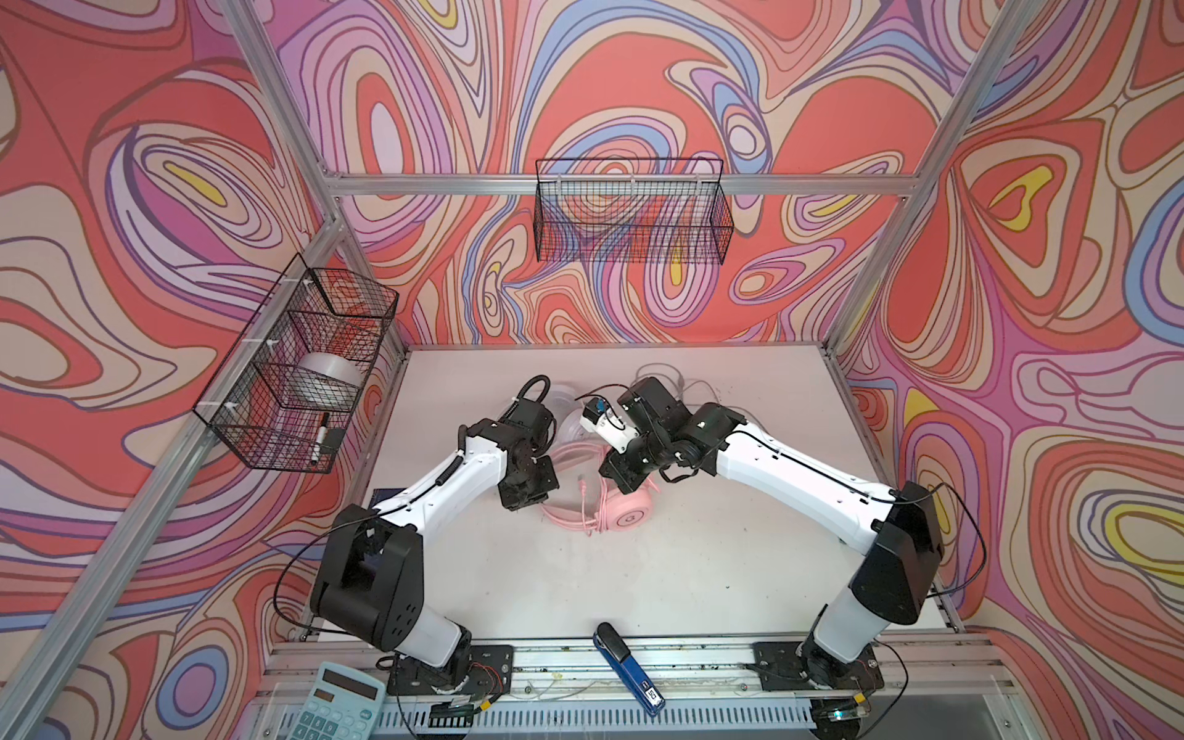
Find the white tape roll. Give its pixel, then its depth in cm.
(329, 380), 70.6 cm
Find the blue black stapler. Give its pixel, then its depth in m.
(608, 639), 0.729 m
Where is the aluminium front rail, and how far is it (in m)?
(544, 681), 0.736 m
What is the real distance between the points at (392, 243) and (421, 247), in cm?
6.4
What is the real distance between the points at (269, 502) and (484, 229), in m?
0.68
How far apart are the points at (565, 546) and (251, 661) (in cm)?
53.0
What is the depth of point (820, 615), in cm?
67.6
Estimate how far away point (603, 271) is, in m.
1.12
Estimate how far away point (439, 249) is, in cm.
105.9
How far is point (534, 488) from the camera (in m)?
0.76
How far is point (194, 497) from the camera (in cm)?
63.0
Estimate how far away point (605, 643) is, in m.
0.72
